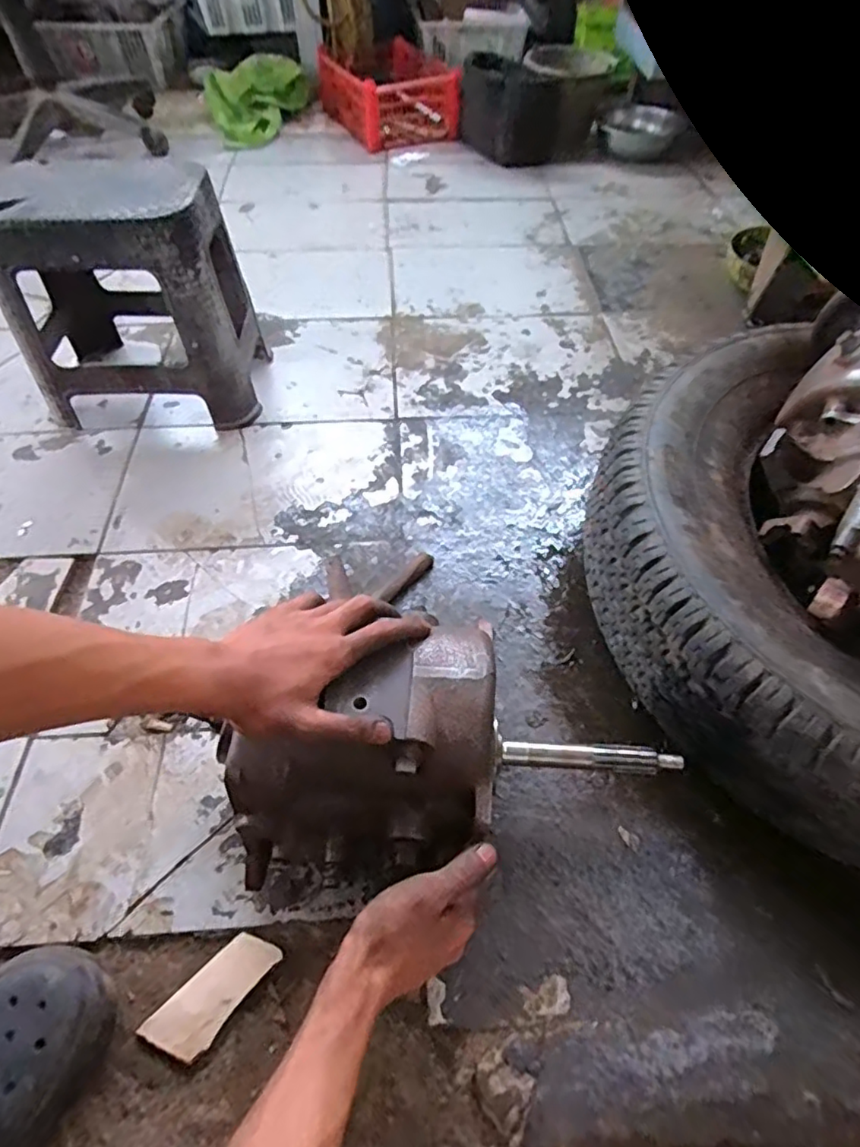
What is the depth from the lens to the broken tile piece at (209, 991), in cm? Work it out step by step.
Edges: (159, 1051), (274, 944)
Actual span across the line of sight ≈ 13.2 cm
Span in the image = √((274 - 159)² + (1051 - 944)²) = 157 px
Focal length ≈ 600 px
Distance = focal length · actual span / span in the image = 600 · 13.2 / 157 = 50.4 cm
